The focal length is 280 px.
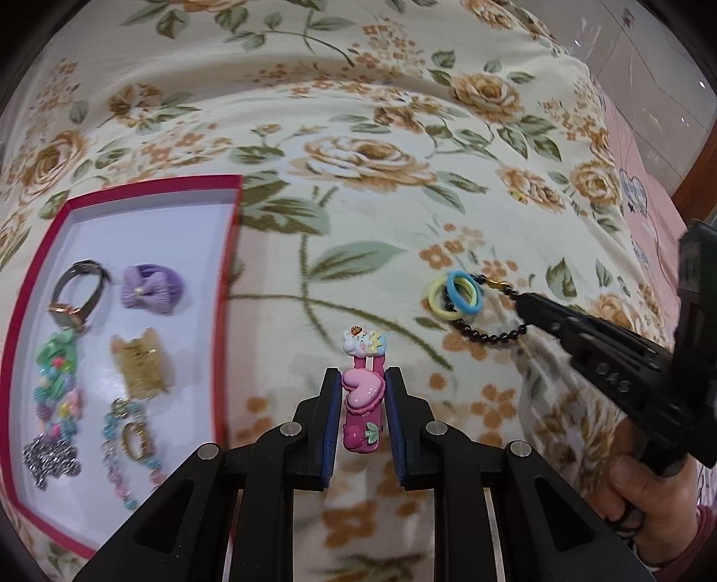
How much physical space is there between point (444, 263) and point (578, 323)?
0.126 m

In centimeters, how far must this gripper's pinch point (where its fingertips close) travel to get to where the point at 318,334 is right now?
5.2

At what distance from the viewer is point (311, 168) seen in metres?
0.258

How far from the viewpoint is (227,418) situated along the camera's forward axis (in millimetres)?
132

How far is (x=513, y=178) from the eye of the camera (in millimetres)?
354

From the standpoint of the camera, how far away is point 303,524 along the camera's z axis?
0.107 m

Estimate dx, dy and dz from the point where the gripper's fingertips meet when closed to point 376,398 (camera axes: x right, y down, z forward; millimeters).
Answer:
(6, 6, -12)

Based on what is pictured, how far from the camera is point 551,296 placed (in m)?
0.233

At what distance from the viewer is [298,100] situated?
12.89 inches

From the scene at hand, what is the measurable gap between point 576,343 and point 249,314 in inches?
7.76

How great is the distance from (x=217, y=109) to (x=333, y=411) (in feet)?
1.444

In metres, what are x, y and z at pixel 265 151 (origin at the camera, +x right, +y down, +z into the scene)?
(-0.109, -0.174, 0.260)

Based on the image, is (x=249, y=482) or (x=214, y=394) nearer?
(x=249, y=482)

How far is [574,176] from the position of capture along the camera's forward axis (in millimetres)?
436

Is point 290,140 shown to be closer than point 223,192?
No

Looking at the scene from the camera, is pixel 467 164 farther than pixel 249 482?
Yes

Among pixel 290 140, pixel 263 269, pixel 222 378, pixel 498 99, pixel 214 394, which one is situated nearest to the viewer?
pixel 214 394

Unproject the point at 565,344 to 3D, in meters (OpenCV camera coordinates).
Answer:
(0.117, 0.022, 0.128)

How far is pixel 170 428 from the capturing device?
0.119 meters

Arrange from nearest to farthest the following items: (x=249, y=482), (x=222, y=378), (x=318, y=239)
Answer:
(x=249, y=482)
(x=222, y=378)
(x=318, y=239)

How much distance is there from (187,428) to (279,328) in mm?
86

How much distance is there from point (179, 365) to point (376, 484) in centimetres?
13.4

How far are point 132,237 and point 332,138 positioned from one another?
0.249m

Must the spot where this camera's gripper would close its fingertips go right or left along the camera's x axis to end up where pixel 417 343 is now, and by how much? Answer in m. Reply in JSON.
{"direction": "right", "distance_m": 0.037}

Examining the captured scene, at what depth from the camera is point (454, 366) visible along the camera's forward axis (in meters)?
0.175

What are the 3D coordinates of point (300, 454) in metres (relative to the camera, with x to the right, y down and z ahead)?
(-0.019, 0.045, 0.074)

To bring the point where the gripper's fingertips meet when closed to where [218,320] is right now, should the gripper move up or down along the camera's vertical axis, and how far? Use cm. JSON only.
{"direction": "up", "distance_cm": 2.7}
